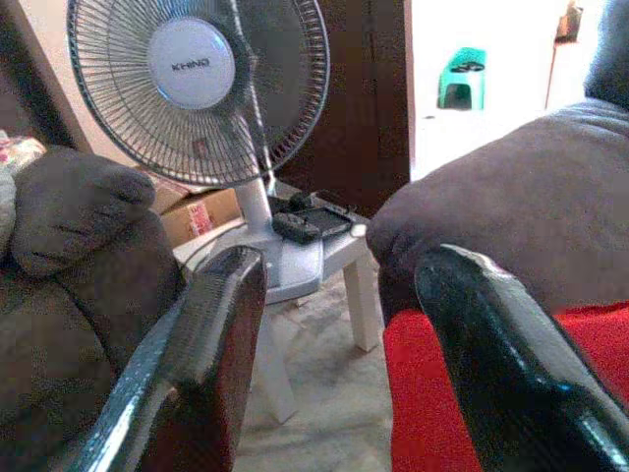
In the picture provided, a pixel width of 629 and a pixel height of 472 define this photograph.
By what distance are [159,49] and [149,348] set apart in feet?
1.632

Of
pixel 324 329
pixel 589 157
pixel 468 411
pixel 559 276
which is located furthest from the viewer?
pixel 324 329

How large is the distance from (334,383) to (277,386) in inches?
6.70

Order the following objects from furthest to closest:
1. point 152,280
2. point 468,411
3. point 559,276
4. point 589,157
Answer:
point 152,280 → point 589,157 → point 559,276 → point 468,411

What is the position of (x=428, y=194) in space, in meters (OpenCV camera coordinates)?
(0.131, -0.046, 0.468)

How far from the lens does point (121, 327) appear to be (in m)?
0.838

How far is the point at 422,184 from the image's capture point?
0.495m

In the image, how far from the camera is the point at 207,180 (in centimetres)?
61.0

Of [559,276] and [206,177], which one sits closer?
[559,276]

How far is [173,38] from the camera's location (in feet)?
1.530

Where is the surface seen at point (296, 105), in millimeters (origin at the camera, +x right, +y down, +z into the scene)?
(-31, -184, 572)

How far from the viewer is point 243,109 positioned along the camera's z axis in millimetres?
574

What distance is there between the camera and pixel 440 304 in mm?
92

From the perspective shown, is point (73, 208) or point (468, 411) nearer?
point (468, 411)

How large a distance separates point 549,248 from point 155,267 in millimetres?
754

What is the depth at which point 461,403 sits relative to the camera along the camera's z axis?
0.267 ft

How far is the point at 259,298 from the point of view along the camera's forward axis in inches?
3.83

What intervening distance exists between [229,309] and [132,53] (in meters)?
0.600

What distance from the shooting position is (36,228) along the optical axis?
70.7 cm

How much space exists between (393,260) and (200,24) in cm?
36.0

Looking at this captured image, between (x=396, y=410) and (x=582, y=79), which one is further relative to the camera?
(x=582, y=79)

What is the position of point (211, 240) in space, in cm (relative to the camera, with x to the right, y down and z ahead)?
(-23.3, 1.6, 86.9)

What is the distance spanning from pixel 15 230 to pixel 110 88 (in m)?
0.382
